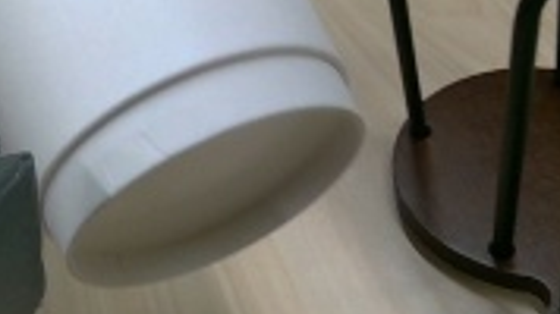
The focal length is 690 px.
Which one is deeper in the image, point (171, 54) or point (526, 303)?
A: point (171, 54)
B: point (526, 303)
B
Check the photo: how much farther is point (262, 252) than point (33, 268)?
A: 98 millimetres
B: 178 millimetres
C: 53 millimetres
B
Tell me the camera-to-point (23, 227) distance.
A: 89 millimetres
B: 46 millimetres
A
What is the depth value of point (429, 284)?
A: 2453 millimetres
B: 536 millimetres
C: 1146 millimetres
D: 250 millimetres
D
